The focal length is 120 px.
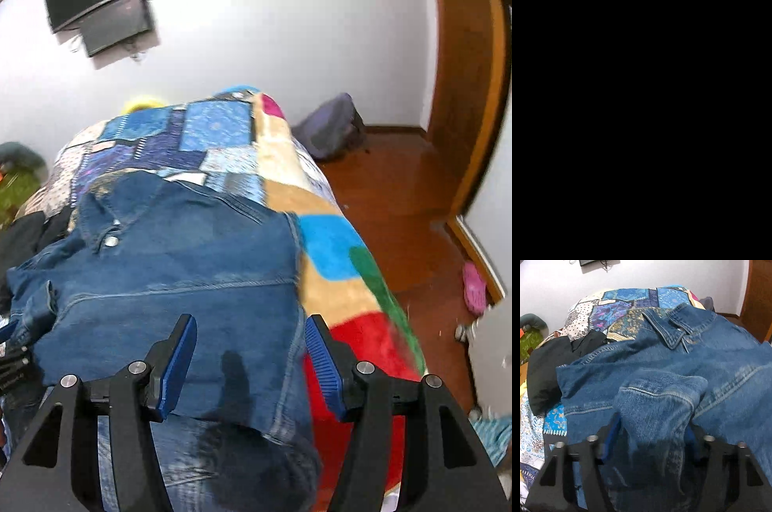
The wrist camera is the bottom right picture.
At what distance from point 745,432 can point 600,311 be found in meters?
0.58

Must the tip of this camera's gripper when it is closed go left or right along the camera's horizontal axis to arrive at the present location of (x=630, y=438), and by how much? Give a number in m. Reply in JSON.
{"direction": "left", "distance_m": 0.020}

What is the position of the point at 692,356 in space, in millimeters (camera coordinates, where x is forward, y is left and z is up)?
(178, -74, 47)

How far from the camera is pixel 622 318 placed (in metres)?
0.29

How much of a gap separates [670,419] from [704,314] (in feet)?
0.81

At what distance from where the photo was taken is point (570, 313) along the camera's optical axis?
41.4 cm

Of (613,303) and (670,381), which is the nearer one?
(670,381)

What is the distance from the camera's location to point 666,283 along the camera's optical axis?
38.88 inches

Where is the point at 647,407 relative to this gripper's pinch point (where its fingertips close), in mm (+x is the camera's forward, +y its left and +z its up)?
(-22, 4, 14)

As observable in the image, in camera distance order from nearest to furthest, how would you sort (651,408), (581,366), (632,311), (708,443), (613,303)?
1. (708,443)
2. (651,408)
3. (581,366)
4. (632,311)
5. (613,303)

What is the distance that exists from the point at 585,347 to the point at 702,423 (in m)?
0.27

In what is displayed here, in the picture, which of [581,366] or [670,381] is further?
[581,366]

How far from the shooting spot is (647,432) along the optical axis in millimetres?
102

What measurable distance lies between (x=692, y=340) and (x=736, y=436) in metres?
0.18

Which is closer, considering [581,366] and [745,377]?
[745,377]

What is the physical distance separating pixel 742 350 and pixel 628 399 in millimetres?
222

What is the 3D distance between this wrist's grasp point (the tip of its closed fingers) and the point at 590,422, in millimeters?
83

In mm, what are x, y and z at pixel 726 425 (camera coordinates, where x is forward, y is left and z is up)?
(96, -81, -41)

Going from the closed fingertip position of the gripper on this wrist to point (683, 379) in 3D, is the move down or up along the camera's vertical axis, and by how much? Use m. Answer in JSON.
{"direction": "up", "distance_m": 0.041}

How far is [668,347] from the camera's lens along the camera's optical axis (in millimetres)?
213

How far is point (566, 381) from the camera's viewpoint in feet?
0.56

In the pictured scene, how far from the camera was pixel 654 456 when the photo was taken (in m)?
0.09

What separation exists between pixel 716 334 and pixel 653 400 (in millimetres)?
204

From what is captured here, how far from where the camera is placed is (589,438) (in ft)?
0.24

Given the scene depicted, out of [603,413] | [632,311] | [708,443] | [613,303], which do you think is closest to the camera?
[708,443]

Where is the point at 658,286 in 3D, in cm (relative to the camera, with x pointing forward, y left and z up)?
(101.5, -13.3, 114.6)

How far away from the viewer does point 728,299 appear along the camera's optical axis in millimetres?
1151
